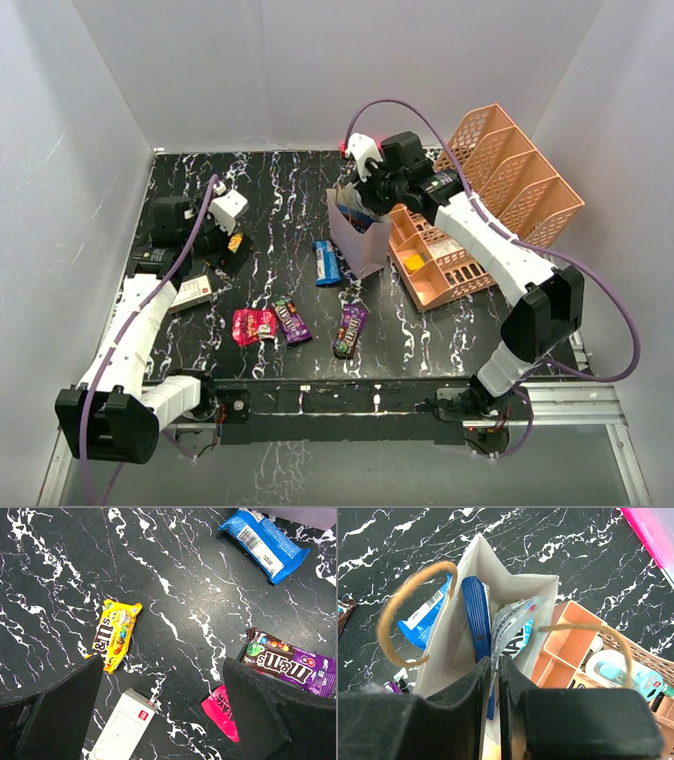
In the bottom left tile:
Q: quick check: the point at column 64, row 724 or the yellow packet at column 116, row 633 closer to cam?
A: point at column 64, row 724
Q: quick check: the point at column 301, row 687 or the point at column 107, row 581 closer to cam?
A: point at column 301, row 687
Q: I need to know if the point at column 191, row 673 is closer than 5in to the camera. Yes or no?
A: No
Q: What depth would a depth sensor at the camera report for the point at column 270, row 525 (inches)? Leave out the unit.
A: 11.3
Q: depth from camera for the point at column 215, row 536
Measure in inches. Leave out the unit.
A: 12.7
